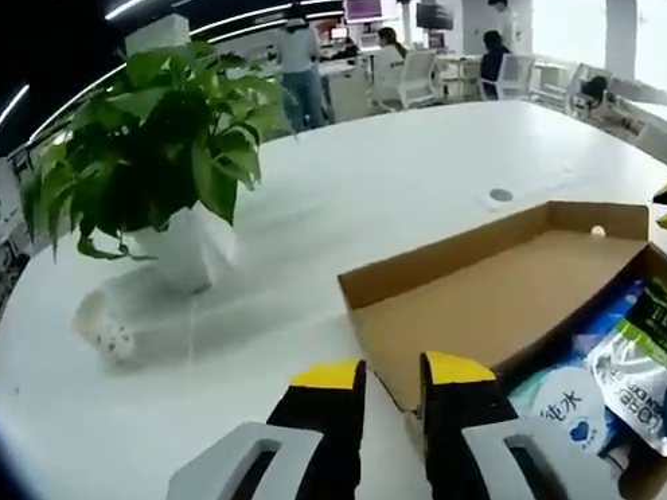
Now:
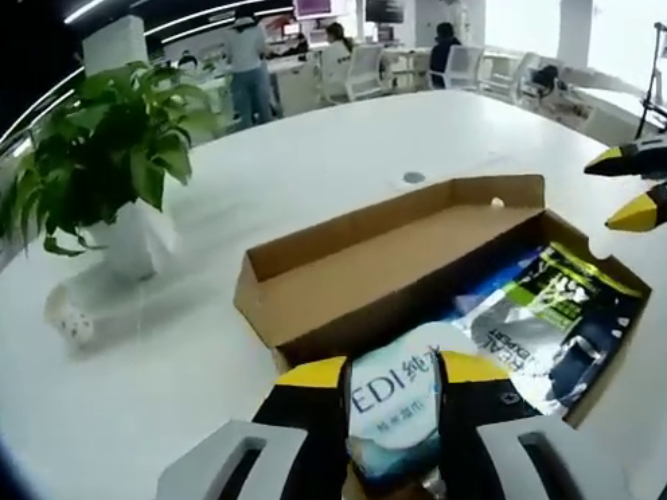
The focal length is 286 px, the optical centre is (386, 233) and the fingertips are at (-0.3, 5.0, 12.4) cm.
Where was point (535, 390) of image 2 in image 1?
[649, 428]
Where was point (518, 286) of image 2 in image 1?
[630, 324]
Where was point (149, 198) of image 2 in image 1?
[215, 205]
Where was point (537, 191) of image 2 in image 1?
[641, 223]
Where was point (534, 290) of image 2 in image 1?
[643, 328]
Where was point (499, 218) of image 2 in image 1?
[602, 248]
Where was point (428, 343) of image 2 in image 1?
[562, 390]
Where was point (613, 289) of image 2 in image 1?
out of view
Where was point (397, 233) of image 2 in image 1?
[496, 259]
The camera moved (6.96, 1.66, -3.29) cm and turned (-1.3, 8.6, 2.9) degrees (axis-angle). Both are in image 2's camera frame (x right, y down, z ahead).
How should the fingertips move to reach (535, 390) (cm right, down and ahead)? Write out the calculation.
Same point in image 1: (649, 428)
Lens distortion: too large to triangulate
Depth by eye ≈ 15.2 cm
Right of the camera ≈ 10.1 cm
Down from the camera ≈ 10.6 cm
From the fingertips = (right, down, depth) - fingertips = (10.1, 10.6, 15.2) - (-0.3, 5.0, 12.4) = (10.4, 5.6, 2.8) cm
Between the fingers? no
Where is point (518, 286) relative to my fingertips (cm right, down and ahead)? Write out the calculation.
Same point in image 1: (630, 324)
Lens distortion: too large to triangulate
Depth by eye ≈ 23.7 cm
Right of the camera ≈ 12.0 cm
Down from the camera ≈ 4.9 cm
From the fingertips = (right, down, depth) - fingertips = (12.0, 4.9, 23.7) - (-0.3, 5.0, 12.4) = (12.3, -0.1, 11.3) cm
Between the fingers? no
